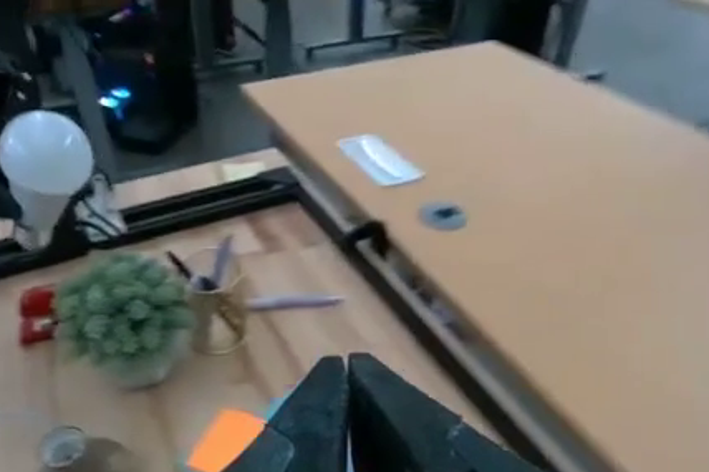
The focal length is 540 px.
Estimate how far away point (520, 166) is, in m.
0.952
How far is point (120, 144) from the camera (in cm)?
260.5
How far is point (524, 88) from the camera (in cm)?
120.9
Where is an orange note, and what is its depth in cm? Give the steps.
Location: (236, 428)
Endpoints: (194, 470), (249, 414)
Span in pixels = √((249 - 194)² + (470 - 414)²) = 78 px
Real span ≈ 7.8 cm
Distance = focal length × real span / span in pixels = 540 × 7.8 / 78 = 54.0 cm
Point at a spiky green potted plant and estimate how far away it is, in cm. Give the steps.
Location: (121, 308)
Endpoints: (94, 364), (158, 261)
Span in pixels = √((158 - 94)² + (364 - 261)²) = 121 px
Real span ≈ 12.8 cm
Distance = focal length × real span / span in pixels = 540 × 12.8 / 121 = 57.1 cm
